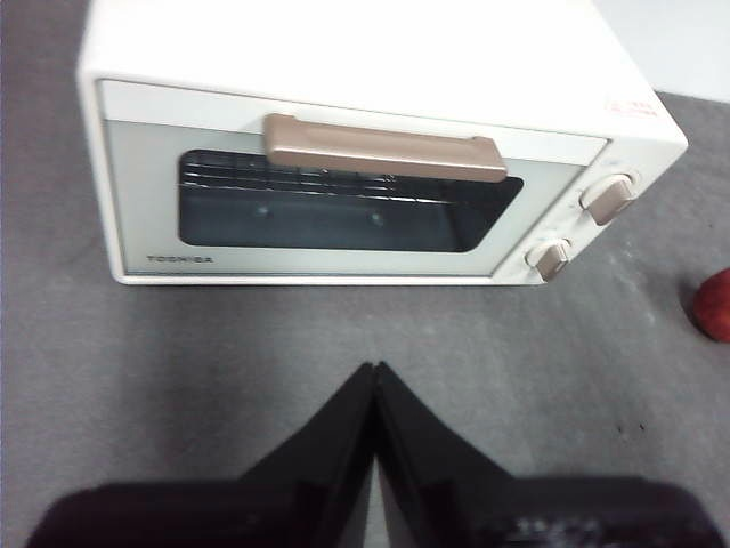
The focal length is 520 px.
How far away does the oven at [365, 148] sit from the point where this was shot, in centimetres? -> 27.1 cm
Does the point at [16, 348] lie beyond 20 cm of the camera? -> yes
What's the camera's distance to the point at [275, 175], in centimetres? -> 30.8 cm
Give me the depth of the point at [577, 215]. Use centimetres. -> 38.9 cm
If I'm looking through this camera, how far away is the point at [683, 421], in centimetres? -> 47.8 cm
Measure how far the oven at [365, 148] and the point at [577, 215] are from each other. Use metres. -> 0.197 m
